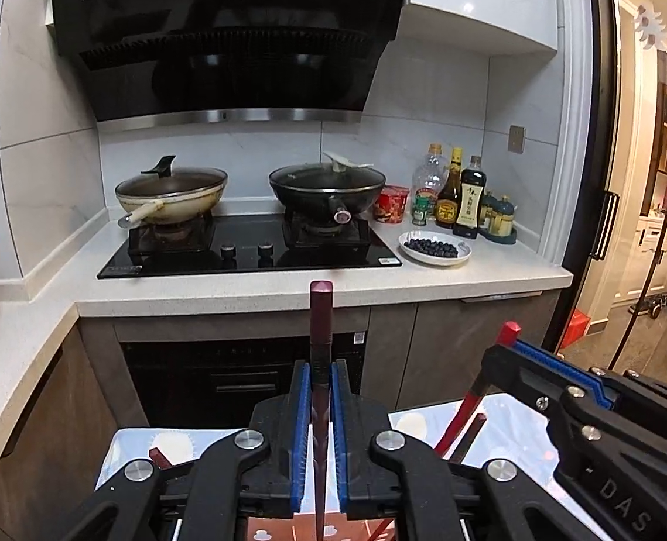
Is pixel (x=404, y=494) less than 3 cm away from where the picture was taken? no
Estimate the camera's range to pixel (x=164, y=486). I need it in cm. Around 6.3 cm.
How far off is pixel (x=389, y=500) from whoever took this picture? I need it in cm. Estimated at 6.3 cm.
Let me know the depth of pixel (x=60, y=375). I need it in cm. It's about 56.4 cm away.
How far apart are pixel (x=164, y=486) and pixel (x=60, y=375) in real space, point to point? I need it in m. Roughly 0.744 m.
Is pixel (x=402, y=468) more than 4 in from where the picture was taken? no
